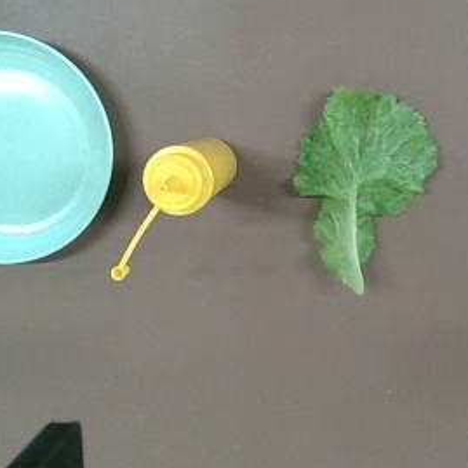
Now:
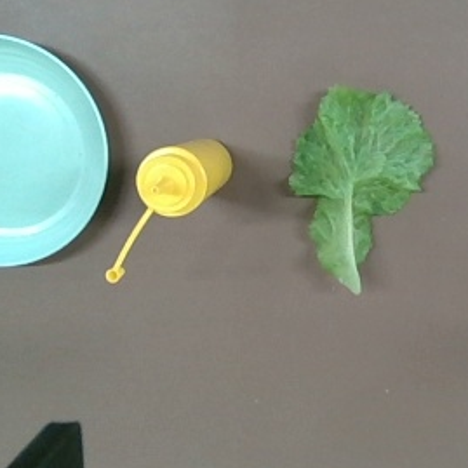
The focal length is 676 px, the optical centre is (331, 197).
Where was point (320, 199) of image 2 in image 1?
[325, 199]
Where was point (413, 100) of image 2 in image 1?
[418, 101]
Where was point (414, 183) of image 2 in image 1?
[418, 185]
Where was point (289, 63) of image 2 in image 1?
[295, 63]
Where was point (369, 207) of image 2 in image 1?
[373, 208]
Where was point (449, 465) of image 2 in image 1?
[450, 466]
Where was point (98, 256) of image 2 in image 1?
[102, 254]
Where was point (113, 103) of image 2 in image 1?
[119, 101]
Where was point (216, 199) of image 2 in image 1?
[221, 198]
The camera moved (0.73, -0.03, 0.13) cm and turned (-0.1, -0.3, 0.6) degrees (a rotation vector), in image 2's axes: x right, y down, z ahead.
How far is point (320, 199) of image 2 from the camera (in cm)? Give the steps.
Same point in image 1: (325, 199)
Lens distortion: small
Corrected for the turn = (325, 199) rotated by (0.1, 0.3, -0.6) degrees = (329, 198)
Disparity in x = 329 - 320 = 9 px, too small to triangulate
Depth: about 58.5 cm
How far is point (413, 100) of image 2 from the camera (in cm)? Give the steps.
Same point in image 1: (418, 101)
Lens distortion: small
Corrected for the turn = (418, 101) rotated by (0.1, 0.3, -0.6) degrees = (421, 99)
Disparity in x = 421 - 413 = 8 px, too small to triangulate
Depth: about 58.5 cm
